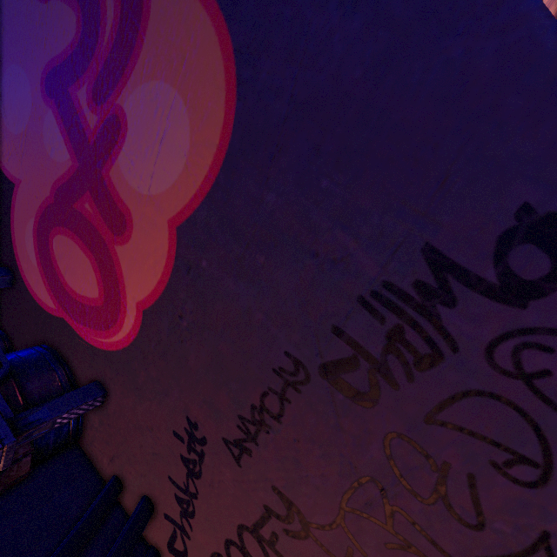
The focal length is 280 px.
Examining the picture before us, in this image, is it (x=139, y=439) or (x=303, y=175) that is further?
(x=139, y=439)

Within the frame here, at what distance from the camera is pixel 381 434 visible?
1.71 metres

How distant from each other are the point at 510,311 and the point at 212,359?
77.2 inches

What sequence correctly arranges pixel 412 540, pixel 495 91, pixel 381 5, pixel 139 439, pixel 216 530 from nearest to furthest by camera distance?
pixel 495 91
pixel 381 5
pixel 412 540
pixel 216 530
pixel 139 439

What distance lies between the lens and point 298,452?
200 centimetres

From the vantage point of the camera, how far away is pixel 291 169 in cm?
177

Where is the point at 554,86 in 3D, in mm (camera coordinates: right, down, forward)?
(1189, -826, 1198)

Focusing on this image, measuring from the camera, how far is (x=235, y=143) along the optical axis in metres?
1.94

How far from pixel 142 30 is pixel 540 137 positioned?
2775 mm

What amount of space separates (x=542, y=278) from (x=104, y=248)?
329 cm

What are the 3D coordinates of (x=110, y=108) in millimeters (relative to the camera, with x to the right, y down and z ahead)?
(-1480, -1503, 2461)

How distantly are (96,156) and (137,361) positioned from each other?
199 cm

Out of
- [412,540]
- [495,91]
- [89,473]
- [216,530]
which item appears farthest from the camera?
[89,473]

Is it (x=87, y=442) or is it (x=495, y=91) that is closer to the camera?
(x=495, y=91)

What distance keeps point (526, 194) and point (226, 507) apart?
3.05 m

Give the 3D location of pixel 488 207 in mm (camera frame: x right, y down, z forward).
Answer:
(1018, -343, 1349)

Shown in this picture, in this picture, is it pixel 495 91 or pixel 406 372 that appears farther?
pixel 406 372

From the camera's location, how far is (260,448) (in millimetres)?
2150

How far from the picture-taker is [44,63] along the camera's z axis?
282cm

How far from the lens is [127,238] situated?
256cm

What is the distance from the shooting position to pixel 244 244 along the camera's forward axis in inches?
78.7

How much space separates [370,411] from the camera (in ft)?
5.67

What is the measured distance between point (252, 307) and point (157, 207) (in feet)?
3.93
